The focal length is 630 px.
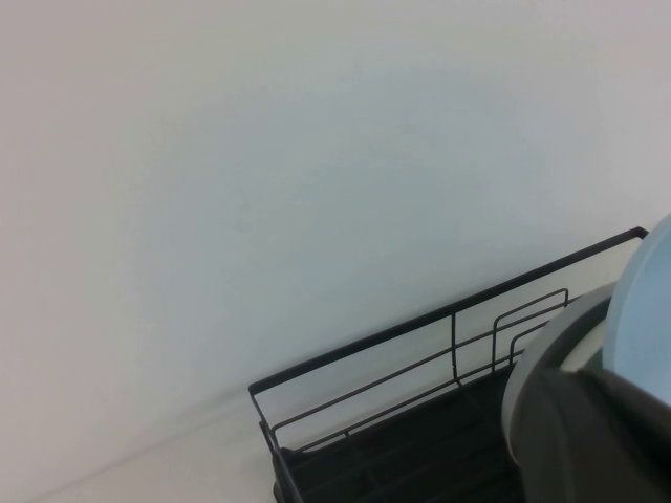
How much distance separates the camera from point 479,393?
0.614 metres

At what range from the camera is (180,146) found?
469 millimetres

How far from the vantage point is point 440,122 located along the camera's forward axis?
551mm

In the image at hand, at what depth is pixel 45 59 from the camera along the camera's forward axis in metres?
0.396

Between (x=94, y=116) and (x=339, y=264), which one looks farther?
(x=339, y=264)

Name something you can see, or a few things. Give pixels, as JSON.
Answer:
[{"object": "blue plate", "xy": [650, 326]}]

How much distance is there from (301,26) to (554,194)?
343mm

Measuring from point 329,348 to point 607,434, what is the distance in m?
0.574

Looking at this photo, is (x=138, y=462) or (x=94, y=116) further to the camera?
(x=138, y=462)

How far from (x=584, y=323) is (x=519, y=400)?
6.9cm

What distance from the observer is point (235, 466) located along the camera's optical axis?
0.608 m

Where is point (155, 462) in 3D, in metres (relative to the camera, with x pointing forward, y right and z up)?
(0.626, -0.172, -0.200)

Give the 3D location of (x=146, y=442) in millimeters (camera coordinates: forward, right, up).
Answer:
(622, -180, -179)

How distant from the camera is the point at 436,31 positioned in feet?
1.637

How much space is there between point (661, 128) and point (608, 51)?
140mm

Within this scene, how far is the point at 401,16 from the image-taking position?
47.7 centimetres

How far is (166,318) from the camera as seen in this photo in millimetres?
551
